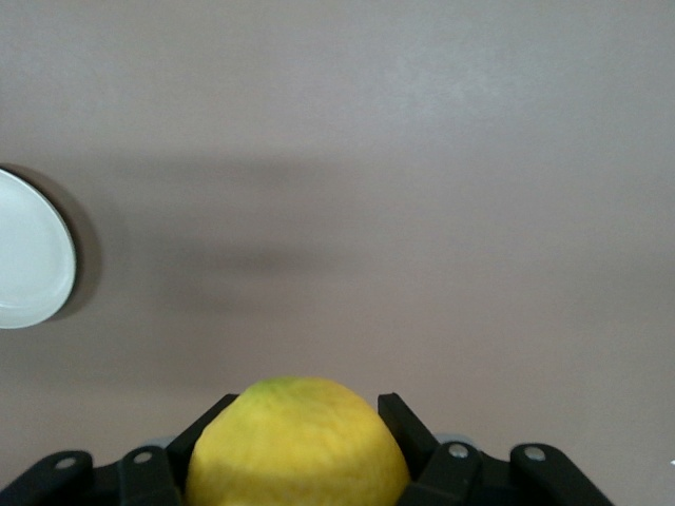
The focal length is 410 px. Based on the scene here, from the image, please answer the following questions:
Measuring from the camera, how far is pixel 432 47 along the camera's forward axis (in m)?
0.397

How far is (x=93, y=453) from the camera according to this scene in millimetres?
555

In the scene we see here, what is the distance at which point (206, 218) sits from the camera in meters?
0.456

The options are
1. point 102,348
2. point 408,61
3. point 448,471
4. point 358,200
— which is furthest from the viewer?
point 102,348

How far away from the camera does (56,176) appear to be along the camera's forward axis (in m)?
0.444

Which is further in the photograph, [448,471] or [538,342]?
[538,342]

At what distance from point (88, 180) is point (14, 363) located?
0.888ft

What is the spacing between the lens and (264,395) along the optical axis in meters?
0.110

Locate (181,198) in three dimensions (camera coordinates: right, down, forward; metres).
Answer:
(-0.175, -0.062, 0.450)

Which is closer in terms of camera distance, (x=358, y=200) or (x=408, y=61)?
(x=408, y=61)

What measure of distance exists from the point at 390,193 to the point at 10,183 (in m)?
0.409

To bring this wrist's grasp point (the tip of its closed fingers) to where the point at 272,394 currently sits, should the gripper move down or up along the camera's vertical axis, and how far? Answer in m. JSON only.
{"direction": "up", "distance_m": 0.022}

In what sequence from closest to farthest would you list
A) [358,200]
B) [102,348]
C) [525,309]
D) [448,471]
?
[448,471]
[358,200]
[525,309]
[102,348]

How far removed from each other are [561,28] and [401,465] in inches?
17.24

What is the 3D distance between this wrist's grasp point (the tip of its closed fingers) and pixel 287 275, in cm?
31.7

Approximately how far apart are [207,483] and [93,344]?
0.505m

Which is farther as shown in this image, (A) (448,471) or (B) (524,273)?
(B) (524,273)

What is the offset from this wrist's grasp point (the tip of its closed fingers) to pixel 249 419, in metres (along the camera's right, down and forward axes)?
(-0.012, -0.018, -0.060)

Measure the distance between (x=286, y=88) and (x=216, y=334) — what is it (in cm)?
29.7

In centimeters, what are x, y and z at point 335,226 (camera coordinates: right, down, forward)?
(-0.5, -3.2, 45.5)

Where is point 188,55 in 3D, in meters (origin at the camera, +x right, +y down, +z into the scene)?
(-0.152, -0.199, 0.404)

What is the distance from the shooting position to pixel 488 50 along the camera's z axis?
396 millimetres

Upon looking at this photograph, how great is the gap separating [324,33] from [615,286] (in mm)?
423

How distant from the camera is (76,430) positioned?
548mm

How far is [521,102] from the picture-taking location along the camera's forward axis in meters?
0.410

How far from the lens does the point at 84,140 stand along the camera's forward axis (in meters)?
0.432

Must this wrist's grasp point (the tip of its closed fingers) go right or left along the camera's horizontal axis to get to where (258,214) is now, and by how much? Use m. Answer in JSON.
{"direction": "left", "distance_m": 0.079}
